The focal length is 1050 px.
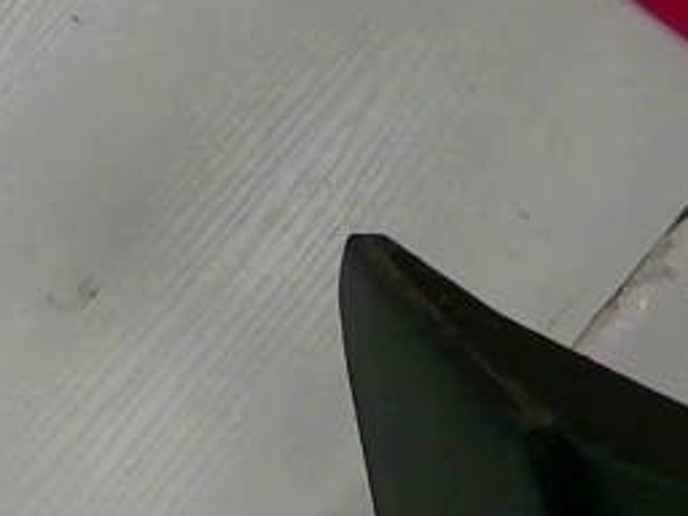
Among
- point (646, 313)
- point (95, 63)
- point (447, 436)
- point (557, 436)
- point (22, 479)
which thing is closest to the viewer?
point (557, 436)

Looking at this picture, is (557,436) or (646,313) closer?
(557,436)

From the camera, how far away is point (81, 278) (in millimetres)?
328

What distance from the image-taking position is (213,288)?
13.33 inches

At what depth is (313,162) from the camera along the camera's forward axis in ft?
1.108

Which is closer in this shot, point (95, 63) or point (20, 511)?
point (95, 63)

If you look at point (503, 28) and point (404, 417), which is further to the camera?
point (503, 28)

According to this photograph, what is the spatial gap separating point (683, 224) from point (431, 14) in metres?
0.111

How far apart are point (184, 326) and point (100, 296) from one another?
0.093ft

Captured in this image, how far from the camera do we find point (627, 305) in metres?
0.372

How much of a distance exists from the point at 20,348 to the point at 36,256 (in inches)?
1.18

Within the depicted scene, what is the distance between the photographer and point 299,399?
0.353 m

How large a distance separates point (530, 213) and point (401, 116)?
2.12 inches

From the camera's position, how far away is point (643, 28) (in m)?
0.354

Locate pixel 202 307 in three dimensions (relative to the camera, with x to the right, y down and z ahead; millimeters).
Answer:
(-45, 16, 339)

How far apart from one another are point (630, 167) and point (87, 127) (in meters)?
0.177

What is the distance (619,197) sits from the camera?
36.4 centimetres

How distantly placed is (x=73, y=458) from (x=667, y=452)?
28.8 cm

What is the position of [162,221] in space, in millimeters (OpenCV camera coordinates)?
(-57, -11, 330)

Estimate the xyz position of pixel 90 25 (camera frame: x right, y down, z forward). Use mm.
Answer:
(-78, -71, 312)

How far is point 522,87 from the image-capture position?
34.9 centimetres

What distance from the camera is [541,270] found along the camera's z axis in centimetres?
36.3

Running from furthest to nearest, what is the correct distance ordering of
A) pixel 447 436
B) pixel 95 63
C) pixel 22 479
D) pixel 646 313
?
pixel 646 313 → pixel 22 479 → pixel 95 63 → pixel 447 436
